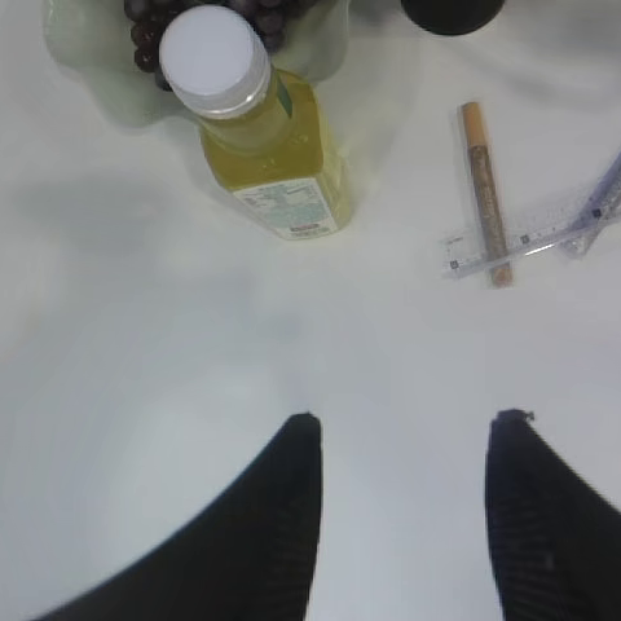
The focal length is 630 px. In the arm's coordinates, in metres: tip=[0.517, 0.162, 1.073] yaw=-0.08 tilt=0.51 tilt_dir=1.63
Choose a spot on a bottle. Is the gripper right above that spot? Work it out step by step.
Bottle: pixel (271, 154)
Where the gripper would land: (432, 401)
Error right in the image ≈ -0.074 m
Error up in the image ≈ 0.120 m
Image right, in the arm's axes = (cos(yaw), sin(yaw)) = (cos(-0.08), sin(-0.08)) = (0.997, -0.080)
Image up, in the arm's axes = (-sin(yaw), cos(yaw)) = (0.080, 0.997)
Move = error right · image right + error up · image up = -0.074 · (0.997, -0.080) + 0.120 · (0.080, 0.997) = (-0.064, 0.126) m
New position = tip + move = (0.517, 0.162) + (-0.064, 0.126) = (0.453, 0.288) m
Length of the move = √((-0.064)² + 0.126²) = 0.141 m
Lined up (within 0.02 m)? 0.141 ≥ 0.02, so no
